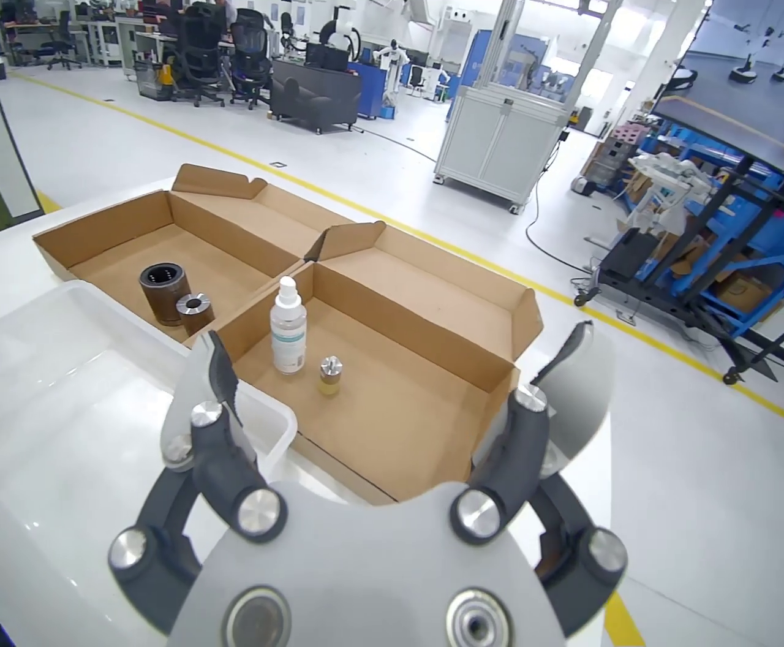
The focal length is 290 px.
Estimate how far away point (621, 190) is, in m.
3.690
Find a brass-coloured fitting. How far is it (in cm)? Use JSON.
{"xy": [329, 373], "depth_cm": 33.8}
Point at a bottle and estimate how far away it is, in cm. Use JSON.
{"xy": [288, 326], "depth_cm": 31.8}
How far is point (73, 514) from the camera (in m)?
0.233
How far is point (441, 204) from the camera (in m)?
2.386
